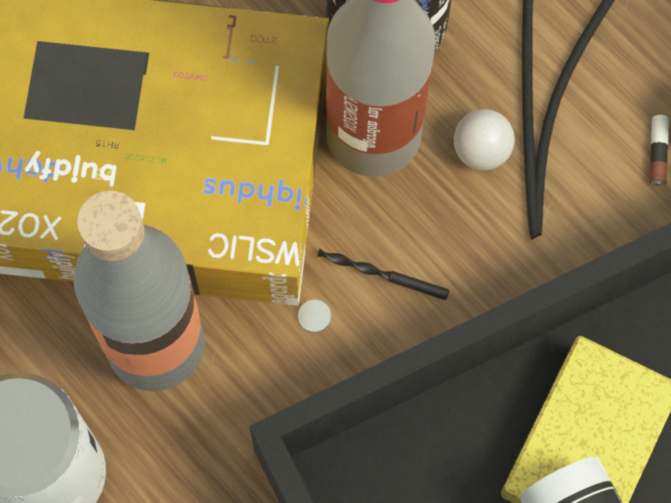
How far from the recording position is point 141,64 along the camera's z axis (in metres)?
1.01

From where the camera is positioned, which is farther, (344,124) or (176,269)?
(344,124)

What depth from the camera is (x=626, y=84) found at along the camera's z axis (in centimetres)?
107.4

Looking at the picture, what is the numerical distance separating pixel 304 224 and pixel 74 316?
157 millimetres

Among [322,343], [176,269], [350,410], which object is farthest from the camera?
[322,343]

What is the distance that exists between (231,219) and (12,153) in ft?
0.45

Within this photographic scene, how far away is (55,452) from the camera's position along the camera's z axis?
2.875ft

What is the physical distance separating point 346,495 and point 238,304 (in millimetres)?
134

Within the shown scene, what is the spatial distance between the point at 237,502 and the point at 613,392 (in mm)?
229

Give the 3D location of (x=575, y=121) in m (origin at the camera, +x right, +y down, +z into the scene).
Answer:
(0.152, -0.083, 1.066)

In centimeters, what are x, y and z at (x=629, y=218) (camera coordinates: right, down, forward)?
(18.3, -2.1, 104.7)

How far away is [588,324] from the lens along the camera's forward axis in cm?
102.3

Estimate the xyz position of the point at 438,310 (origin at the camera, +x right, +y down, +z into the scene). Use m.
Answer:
(0.063, 0.036, 1.028)

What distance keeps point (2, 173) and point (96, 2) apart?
12.2cm

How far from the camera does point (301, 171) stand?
98.9 centimetres

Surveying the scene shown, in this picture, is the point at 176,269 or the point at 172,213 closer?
the point at 176,269

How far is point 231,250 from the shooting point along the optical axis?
3.195 ft

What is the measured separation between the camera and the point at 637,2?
1.09m

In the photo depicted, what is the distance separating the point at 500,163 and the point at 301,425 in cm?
22.0

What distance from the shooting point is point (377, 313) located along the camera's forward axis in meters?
1.03

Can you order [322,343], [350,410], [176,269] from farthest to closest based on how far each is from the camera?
[322,343] → [350,410] → [176,269]

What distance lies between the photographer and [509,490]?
0.96 meters

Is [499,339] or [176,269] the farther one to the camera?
[499,339]
